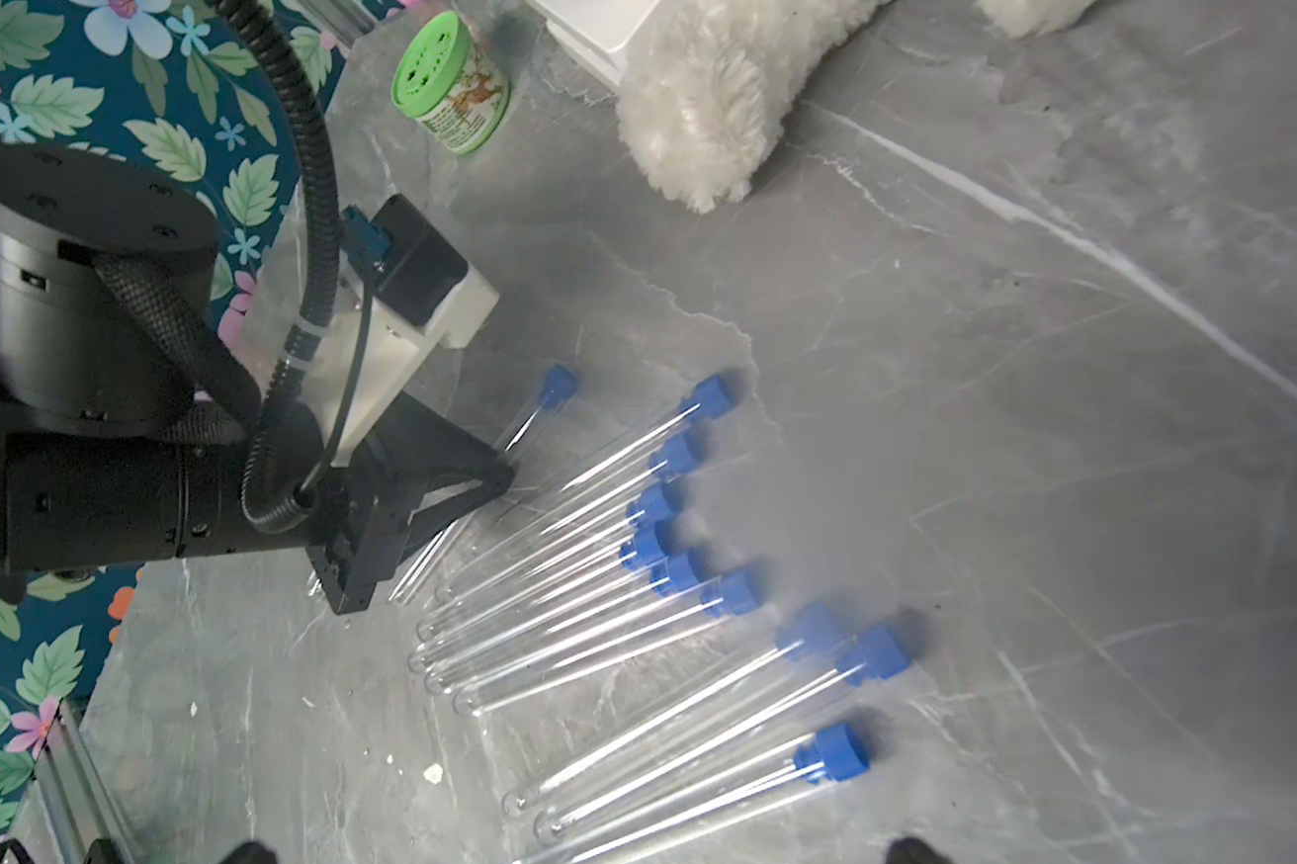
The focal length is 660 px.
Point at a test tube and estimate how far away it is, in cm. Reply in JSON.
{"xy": [822, 763], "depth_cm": 20.7}
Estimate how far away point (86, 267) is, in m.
0.159
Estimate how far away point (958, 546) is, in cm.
21.2
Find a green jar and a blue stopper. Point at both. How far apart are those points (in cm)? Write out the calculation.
Green jar: at (447, 87), depth: about 43.0 cm
Blue stopper: at (876, 655), depth: about 21.6 cm
Gap across the image: about 34.4 cm
Depth gap = 43.0 - 21.6 = 21.4 cm
Straight-line distance = sqrt(gap across the image^2 + depth gap^2) = sqrt(34.4^2 + 21.4^2) = 40.5 cm
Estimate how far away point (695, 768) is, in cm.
24.4
